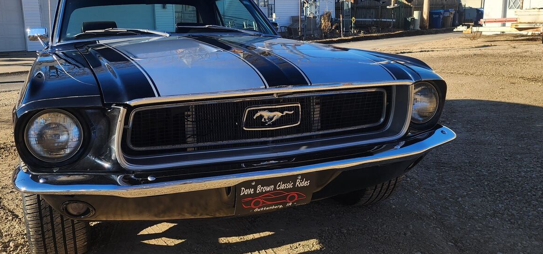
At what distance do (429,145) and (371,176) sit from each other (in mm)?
357

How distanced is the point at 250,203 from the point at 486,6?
932 inches

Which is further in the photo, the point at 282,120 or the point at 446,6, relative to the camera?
the point at 446,6

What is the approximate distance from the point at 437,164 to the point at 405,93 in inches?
67.9

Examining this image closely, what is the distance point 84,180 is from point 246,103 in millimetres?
764

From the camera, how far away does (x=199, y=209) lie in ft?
7.06

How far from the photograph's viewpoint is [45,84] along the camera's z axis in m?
2.06

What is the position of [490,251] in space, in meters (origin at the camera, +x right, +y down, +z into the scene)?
(1.14, 0.65, 2.65)

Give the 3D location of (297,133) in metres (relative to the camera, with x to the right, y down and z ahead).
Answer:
(0.12, 0.03, 2.38)

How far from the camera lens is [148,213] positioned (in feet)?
6.95

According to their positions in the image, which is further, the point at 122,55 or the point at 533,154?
the point at 533,154

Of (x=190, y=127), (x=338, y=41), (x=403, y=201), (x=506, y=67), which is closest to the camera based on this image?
(x=190, y=127)

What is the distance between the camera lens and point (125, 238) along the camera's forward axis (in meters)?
2.81

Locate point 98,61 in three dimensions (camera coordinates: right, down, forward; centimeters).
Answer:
(-89, -33, 248)

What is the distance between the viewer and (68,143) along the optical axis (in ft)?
6.51

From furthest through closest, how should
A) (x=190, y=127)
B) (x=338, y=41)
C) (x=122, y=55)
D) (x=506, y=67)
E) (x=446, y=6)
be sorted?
(x=446, y=6) > (x=338, y=41) > (x=506, y=67) > (x=122, y=55) > (x=190, y=127)

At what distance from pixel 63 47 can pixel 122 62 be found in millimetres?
1061

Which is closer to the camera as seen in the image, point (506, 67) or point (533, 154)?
point (533, 154)

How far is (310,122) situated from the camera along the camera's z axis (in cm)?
241

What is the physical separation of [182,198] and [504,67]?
957 cm

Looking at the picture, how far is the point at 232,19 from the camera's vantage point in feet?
13.2

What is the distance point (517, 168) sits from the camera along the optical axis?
3.94 meters

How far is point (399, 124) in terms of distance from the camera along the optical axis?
2.59 meters
